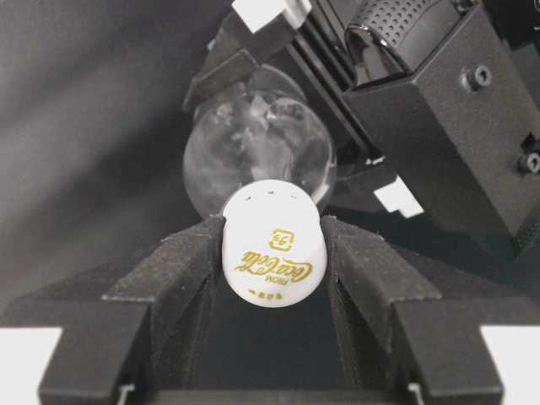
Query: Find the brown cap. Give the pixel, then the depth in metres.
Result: I don't see the brown cap anywhere in the frame.
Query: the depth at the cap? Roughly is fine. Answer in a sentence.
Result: Measured from the camera, the cap is 0.16 m away.
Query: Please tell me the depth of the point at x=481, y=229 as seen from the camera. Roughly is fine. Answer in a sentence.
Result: From the viewpoint of this photo, the point at x=481, y=229 is 0.17 m away.
